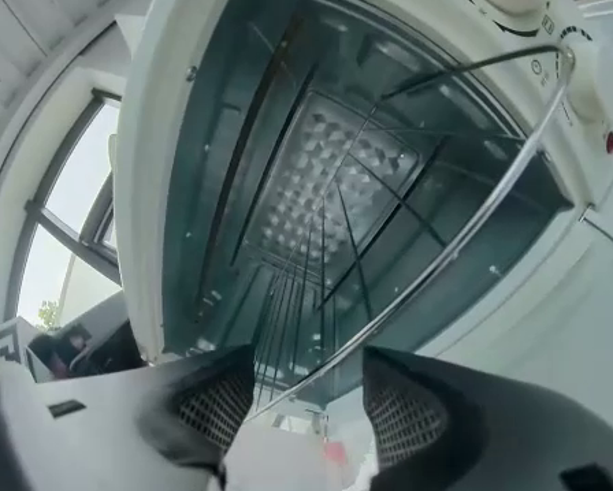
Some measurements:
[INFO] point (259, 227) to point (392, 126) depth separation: 0.101 m.
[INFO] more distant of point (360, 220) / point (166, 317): Point (360, 220).
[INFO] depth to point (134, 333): 0.153 m.
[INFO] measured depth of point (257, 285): 0.340 m.
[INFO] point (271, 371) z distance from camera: 0.236 m.
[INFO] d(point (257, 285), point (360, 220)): 0.205 m.
